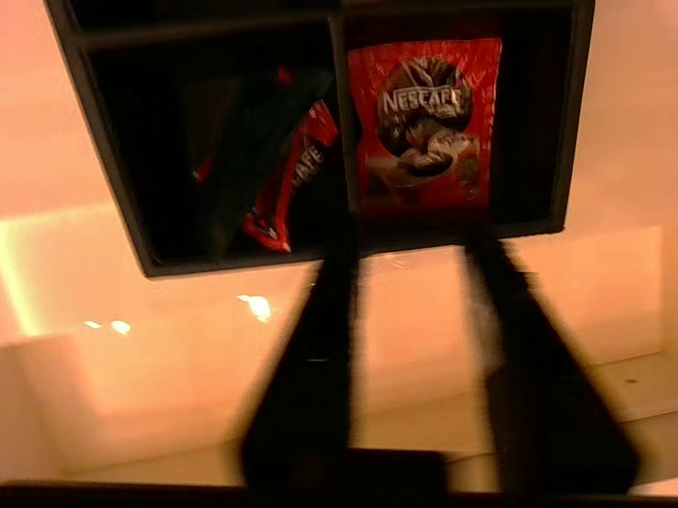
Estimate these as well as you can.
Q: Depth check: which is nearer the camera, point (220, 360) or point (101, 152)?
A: point (101, 152)
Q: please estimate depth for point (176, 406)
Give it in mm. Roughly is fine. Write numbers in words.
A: three hundred seventy-two millimetres
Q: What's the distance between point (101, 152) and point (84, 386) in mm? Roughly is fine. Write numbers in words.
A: two hundred eighty-one millimetres
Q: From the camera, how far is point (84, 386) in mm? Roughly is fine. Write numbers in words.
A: three hundred sixty-four millimetres
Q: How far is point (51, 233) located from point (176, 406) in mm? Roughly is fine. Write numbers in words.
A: two hundred one millimetres
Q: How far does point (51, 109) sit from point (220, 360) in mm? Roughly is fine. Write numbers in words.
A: two hundred fourteen millimetres
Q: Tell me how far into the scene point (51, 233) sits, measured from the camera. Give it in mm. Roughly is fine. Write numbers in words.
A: two hundred twenty-one millimetres
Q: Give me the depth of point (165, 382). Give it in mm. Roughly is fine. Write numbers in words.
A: three hundred sixty-five millimetres
